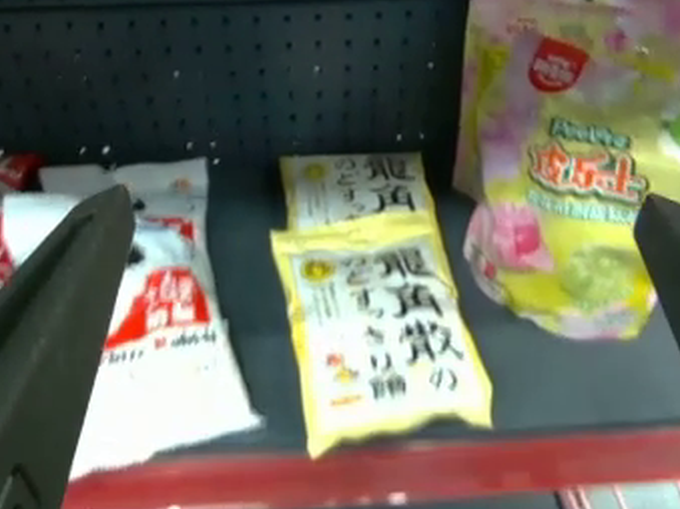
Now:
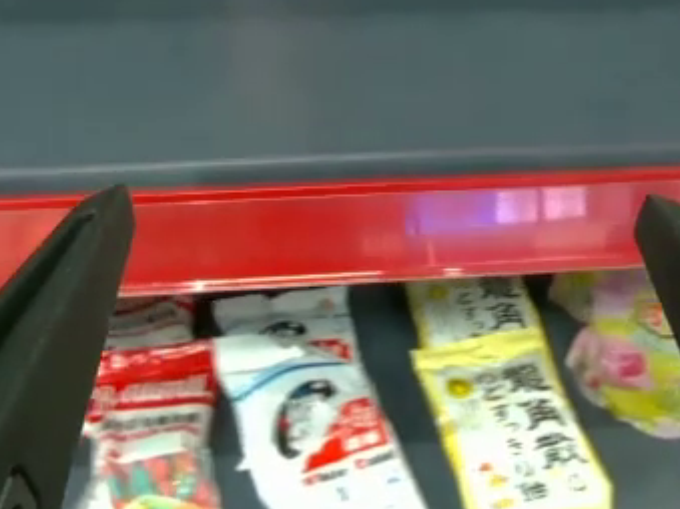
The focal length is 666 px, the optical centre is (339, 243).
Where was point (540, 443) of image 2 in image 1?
[407, 333]
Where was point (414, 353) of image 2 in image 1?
[276, 235]
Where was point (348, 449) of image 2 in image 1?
[148, 327]
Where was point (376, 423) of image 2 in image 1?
[192, 299]
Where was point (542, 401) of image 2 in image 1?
[418, 288]
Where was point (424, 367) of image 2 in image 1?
[285, 251]
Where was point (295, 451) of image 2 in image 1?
hidden
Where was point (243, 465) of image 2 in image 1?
hidden
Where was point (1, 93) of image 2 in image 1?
out of view
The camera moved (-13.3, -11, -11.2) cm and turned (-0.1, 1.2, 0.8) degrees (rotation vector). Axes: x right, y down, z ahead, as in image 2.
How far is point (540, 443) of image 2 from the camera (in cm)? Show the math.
In image 1: (407, 333)
Lens distortion: small
Corrected for the turn = (407, 333) rotated by (0.1, -1.2, -0.8) degrees = (394, 331)
Shift in x = 394 - 540 = -146 px
Pixels from centre = 394 - 339 = 55 px
Depth = (focal length * move right - pixels from centre * move ahead) / shift = (666 * (-13.3) - 55 * (-11.2)) / (-146) = (-8857.8 - (-616)) / (-146) = -8241.8 / (-146) = 56.5 cm
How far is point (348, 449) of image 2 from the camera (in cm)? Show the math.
In image 1: (148, 327)
Lens distortion: small
Corrected for the turn = (148, 327) rotated by (0.1, -1.2, -0.8) degrees = (134, 329)
Shift in x = 134 - 348 = -214 px
Pixels from centre = 134 - 339 = -205 px
Depth = (focal length * move right - pixels from centre * move ahead) / shift = (666 * (-13.3) - (-205) * (-11.2)) / (-214) = (-8857.8 - 2296) / (-214) = -11153.8 / (-214) = 52.1 cm
